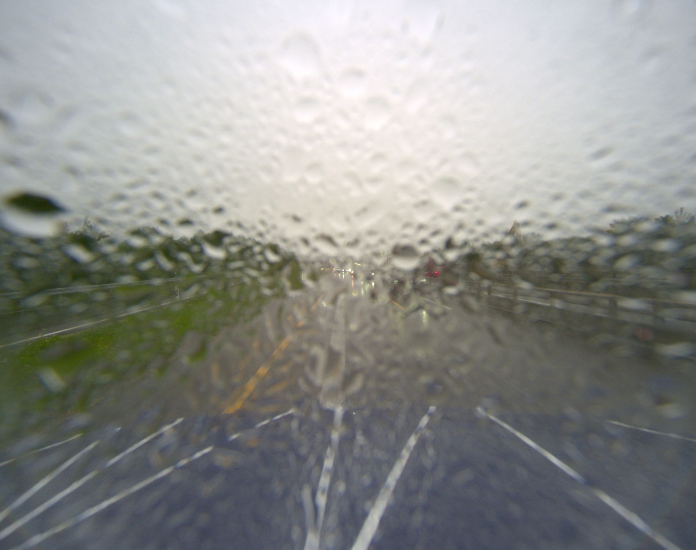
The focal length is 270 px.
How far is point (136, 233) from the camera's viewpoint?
33.2 m

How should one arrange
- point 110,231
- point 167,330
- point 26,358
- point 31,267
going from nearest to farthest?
point 26,358, point 167,330, point 31,267, point 110,231

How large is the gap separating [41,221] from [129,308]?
11.3 meters

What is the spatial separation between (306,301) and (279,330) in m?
6.28

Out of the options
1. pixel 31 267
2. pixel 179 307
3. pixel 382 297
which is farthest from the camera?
pixel 31 267

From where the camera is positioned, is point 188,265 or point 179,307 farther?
point 188,265

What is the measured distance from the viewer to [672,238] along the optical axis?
32159 millimetres

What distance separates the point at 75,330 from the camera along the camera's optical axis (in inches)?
314

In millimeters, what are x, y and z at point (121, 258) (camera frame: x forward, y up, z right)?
(26299, 1667, -22710)

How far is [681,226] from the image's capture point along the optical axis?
32.5 metres

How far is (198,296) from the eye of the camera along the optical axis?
668 inches

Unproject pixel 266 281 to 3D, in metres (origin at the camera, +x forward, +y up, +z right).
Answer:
(31.49, -0.77, -9.75)

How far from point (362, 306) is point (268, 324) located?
4.62 metres

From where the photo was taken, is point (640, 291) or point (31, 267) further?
point (31, 267)

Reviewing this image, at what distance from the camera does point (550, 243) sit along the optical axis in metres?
50.3

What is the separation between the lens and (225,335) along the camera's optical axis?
6.93 metres

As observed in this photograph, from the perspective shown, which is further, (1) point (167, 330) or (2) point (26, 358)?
(1) point (167, 330)

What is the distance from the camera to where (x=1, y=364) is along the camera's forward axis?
4.54m

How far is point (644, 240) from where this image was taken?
34870 millimetres

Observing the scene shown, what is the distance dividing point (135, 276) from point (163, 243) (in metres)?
8.40

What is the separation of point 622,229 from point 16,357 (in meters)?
56.2

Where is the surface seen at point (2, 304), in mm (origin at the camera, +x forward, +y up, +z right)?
(13871, -1598, -18422)

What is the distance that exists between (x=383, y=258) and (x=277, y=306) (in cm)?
4538
